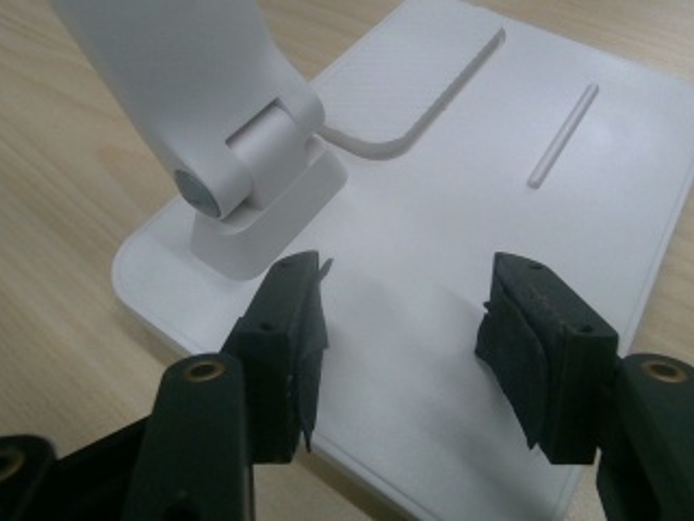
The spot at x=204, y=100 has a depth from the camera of 10.0 cm.
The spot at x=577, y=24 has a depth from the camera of 21.1 cm.
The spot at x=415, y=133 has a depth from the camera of 14.6 cm.
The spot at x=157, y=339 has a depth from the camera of 13.2 cm.
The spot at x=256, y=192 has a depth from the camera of 11.3 cm.
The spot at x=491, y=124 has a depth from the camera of 15.0 cm.
